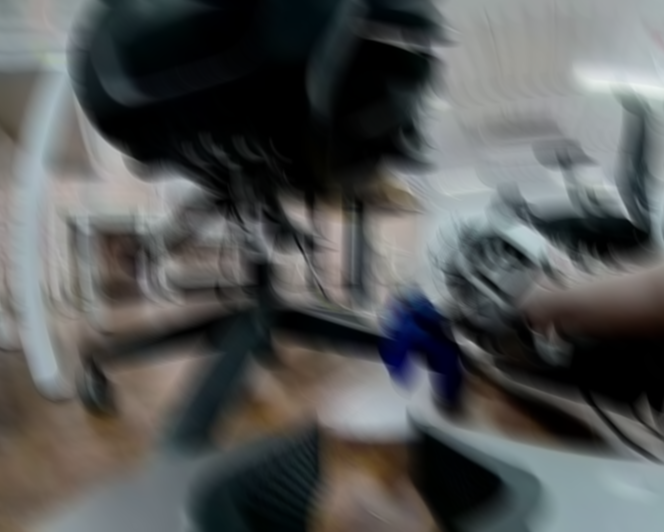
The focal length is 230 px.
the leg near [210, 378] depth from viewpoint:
19 cm
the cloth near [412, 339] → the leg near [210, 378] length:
24 cm
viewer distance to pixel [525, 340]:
19 cm
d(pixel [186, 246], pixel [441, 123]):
432 cm
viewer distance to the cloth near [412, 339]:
27 cm
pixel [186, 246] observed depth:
242 cm
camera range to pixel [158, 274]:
197 cm
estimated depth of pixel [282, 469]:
6 cm
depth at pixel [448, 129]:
361 cm
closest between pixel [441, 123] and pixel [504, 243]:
Pixel [504, 243]
